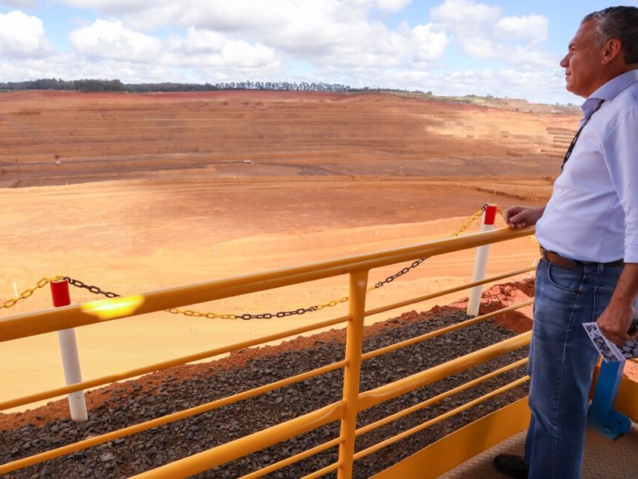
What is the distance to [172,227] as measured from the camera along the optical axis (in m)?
11.9

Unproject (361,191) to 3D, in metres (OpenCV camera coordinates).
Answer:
(1.39, -1.64, 16.81)

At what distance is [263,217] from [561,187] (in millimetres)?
11445

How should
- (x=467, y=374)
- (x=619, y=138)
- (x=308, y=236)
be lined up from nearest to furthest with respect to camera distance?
(x=619, y=138), (x=467, y=374), (x=308, y=236)

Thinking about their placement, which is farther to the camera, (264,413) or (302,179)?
(302,179)

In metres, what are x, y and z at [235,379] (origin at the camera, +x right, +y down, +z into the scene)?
(-0.71, 1.19, 4.10)

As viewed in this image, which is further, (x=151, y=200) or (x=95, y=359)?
(x=151, y=200)

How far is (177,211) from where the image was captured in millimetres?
13465

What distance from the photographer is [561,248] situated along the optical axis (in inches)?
78.4

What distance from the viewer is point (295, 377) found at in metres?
1.65

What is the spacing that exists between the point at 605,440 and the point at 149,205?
12908 millimetres

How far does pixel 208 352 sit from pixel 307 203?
13360 millimetres

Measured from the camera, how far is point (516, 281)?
302 inches

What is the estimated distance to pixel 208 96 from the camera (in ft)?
150

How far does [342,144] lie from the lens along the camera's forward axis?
27.6 meters

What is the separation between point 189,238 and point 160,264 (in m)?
1.77

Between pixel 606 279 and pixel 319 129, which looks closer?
pixel 606 279

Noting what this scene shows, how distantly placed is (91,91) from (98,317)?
49480mm

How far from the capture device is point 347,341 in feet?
5.48

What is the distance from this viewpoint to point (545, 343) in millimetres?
2124

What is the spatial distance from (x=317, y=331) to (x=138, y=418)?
9.90ft

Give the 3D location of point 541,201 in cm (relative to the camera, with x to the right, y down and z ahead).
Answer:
(682, -118, 1607)

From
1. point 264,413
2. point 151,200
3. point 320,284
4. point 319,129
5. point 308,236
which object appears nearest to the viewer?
point 264,413
